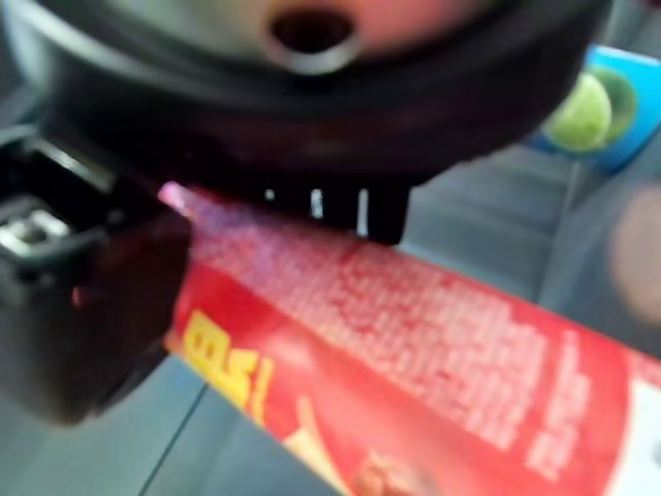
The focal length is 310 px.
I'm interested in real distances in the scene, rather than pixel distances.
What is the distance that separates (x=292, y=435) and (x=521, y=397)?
0.047 m

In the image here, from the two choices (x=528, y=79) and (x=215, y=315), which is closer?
(x=528, y=79)

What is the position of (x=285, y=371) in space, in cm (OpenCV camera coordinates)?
(-1.0, 2.5, 7.0)

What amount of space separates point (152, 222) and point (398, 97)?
5.2cm

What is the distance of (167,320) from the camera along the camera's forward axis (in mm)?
81

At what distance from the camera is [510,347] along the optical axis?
0.064m

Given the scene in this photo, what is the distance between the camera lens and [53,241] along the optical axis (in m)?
0.054

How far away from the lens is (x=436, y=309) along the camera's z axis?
0.071 metres

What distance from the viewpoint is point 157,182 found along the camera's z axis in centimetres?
6.8

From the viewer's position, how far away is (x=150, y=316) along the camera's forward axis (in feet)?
0.246

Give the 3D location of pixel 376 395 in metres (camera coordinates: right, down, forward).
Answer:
(0.010, 0.028, 0.063)

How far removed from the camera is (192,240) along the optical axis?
83mm

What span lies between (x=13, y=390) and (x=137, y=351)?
23 mm

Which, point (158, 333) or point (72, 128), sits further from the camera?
point (158, 333)

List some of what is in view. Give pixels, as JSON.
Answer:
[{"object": "blue holder", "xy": [594, 109]}, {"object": "grey worktop", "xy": [485, 221]}, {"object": "red can", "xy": [413, 352]}]

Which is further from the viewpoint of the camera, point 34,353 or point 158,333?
point 158,333

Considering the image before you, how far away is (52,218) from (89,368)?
0.032 metres

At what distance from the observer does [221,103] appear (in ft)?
0.160
